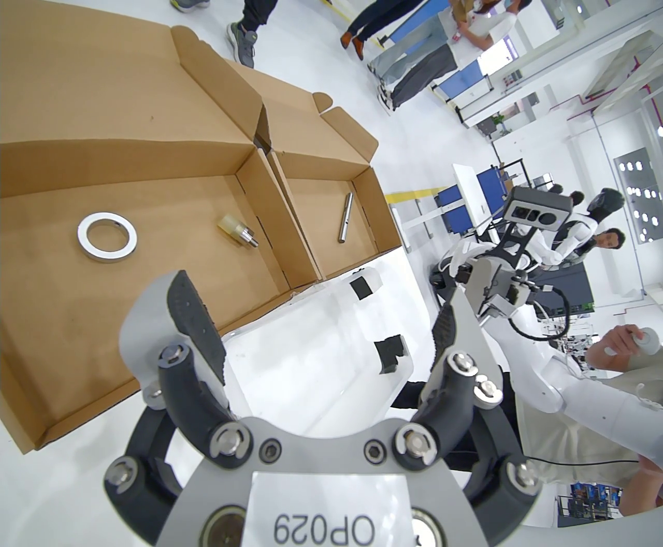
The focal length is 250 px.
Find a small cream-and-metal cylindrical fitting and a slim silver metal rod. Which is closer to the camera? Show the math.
Small cream-and-metal cylindrical fitting: at (236, 231), depth ≈ 34.2 cm
Slim silver metal rod: at (345, 218), depth ≈ 54.5 cm
Depths: 34.2 < 54.5
Closer to the camera: small cream-and-metal cylindrical fitting
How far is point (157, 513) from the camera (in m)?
0.055
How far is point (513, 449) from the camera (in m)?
0.066
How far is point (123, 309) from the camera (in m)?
0.242
